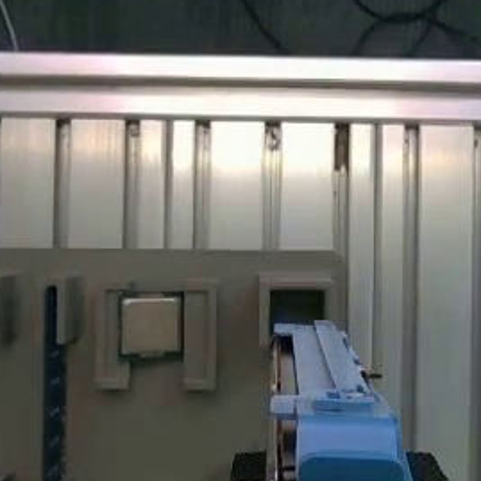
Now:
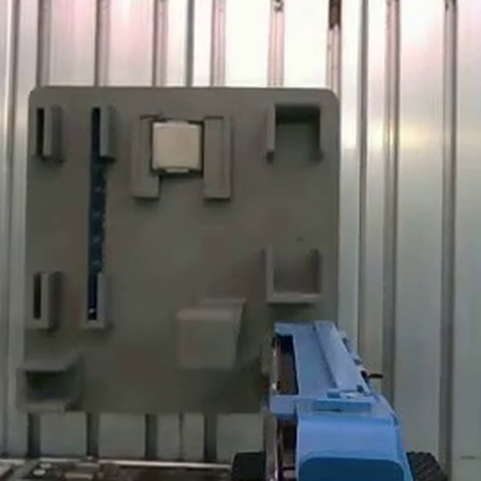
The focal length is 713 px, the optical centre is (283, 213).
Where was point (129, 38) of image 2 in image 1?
[95, 184]
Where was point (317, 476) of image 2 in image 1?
moved
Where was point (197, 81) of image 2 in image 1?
[177, 237]
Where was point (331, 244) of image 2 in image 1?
hidden
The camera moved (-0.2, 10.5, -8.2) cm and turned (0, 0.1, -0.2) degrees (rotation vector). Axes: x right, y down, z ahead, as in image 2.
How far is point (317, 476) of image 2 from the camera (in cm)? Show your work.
Same point in image 1: it moved, so can't triangulate
Estimated depth ≈ 12.4 cm
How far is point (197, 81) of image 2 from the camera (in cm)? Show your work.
Same point in image 1: (177, 237)
Lens distortion: small
Corrected for the turn = (177, 237) rotated by (0, -0.1, 0.2) degrees = (176, 237)
Disparity in y = 237 - 81 = 156 px
Pixels from centre = 237 - 213 = 24 px
Depth = (focal length · move down - pixels from centre · move ahead) / disparity = (713 · 10.5 - 24 · (-8.2)) / 156 = (7486.5 - (-196.8)) / 156 = 7683.3 / 156 = 49.3 cm
